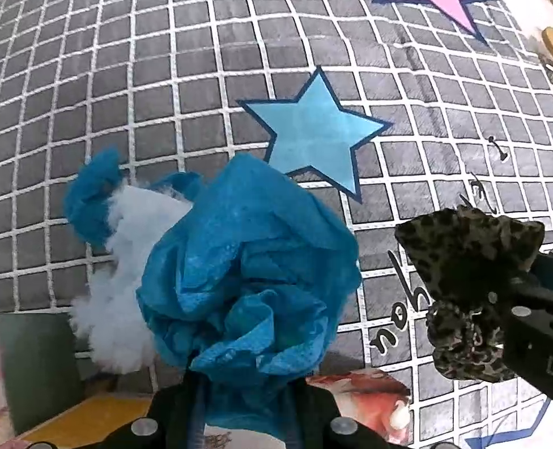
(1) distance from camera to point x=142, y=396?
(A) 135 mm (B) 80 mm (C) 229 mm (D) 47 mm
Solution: C
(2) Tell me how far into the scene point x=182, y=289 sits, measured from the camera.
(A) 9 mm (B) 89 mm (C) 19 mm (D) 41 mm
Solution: B
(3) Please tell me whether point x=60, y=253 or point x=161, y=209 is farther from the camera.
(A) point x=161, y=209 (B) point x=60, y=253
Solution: B
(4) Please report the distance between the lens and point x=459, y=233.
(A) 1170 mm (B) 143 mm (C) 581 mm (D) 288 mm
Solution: B
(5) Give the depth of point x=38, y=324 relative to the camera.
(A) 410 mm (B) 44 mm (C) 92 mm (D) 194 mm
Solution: D
